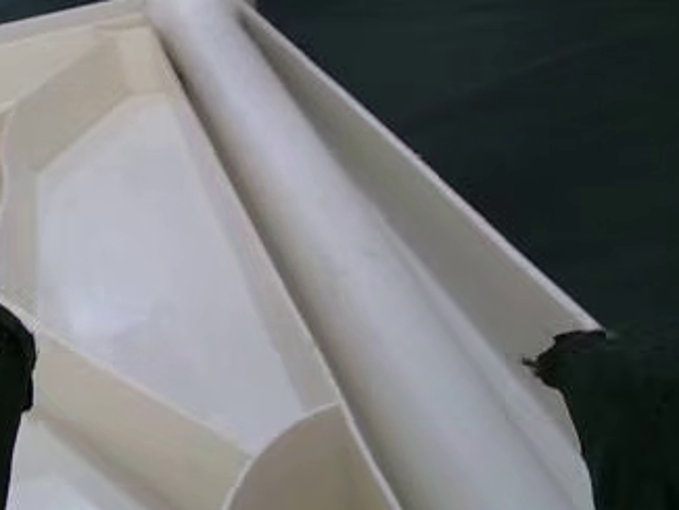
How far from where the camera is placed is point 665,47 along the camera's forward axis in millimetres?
399

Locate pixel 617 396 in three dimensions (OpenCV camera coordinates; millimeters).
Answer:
(28, 15, 91)

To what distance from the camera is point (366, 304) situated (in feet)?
0.64

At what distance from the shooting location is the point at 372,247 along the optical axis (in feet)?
0.70

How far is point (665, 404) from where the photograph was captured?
8.3cm

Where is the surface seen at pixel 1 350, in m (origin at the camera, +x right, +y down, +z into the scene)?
(-0.037, 0.010, 0.089)

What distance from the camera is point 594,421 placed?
0.314 feet

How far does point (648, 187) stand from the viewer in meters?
0.29

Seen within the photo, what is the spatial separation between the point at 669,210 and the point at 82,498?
0.19 meters

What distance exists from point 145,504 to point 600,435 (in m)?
0.10

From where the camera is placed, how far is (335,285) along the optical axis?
20.3cm

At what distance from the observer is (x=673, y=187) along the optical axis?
0.28 metres

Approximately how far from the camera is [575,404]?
10.0cm

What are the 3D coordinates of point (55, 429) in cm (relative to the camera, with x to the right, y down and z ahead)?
(-6.5, 4.0, 18.8)

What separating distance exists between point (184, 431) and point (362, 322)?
5.1cm
